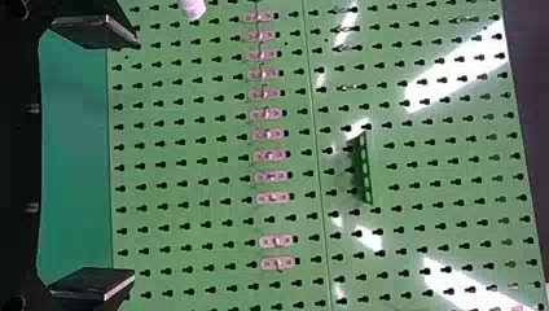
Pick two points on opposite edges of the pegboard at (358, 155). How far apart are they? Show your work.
Actual size ~ 99.8 cm
Edges: (112, 155), (523, 155)
Size in pixels = 523 - 112 = 411 px
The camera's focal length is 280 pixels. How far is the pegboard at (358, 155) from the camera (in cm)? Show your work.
Distance from the camera = focal length * actual size / size in pixels = 280 * 99.8 / 411 = 68.0 cm
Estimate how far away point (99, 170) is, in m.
0.630
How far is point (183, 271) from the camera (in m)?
0.654
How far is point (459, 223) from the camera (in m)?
0.667
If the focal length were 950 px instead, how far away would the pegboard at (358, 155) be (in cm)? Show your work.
Distance from the camera = focal length * actual size / size in pixels = 950 * 99.8 / 411 = 230.7 cm
